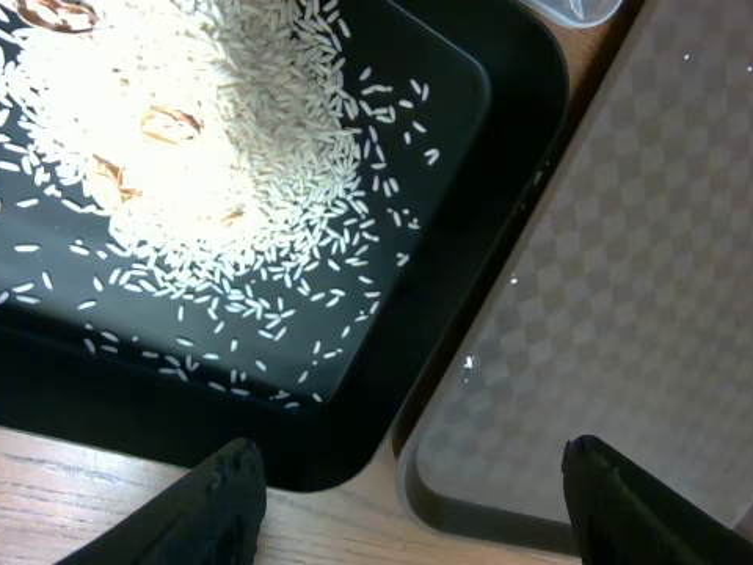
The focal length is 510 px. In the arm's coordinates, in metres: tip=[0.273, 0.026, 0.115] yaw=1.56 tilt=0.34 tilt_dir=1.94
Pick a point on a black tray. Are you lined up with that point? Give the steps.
Black tray: at (3, 369)
Spot straight below the gripper: (313, 270)
Gap right in the picture ≈ -0.108 m
Gap up in the picture ≈ -0.022 m
Picture right, in the arm's axes = (cos(yaw), sin(yaw)) = (cos(1.56), sin(1.56)) = (0.011, 1.000)
Picture up, in the arm's axes = (-sin(yaw), cos(yaw)) = (-1.000, 0.011)
Move = gap right · picture right + gap up · picture up = -0.108 · (0.011, 1.000) + (-0.022) · (-1.000, 0.011) = (0.021, -0.108) m
New position = tip + move = (0.273, 0.026) + (0.021, -0.108) = (0.294, -0.082) m
Length of the move = √(0.021² + (-0.108)²) = 0.110 m
Lined up (within 0.02 m)? 0.110 ≥ 0.02, so no
